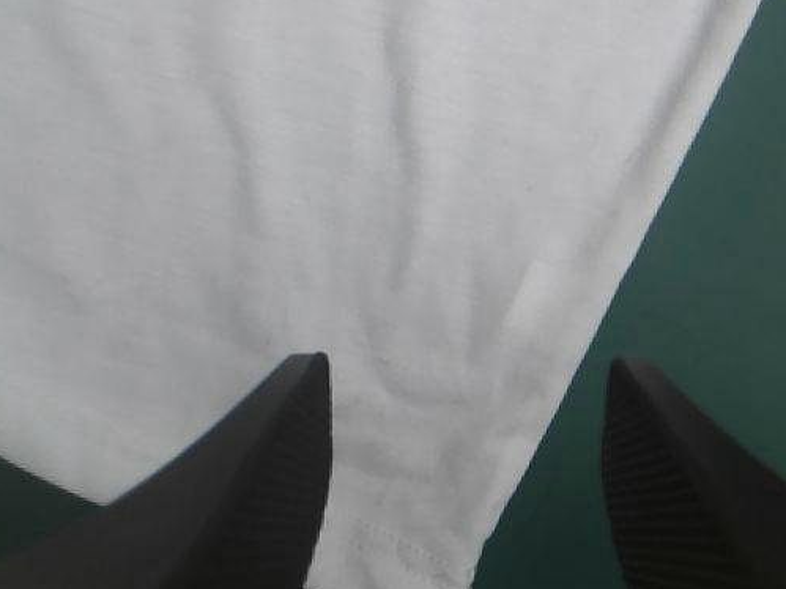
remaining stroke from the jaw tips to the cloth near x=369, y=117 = 3.8 in
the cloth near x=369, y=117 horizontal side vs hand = Left
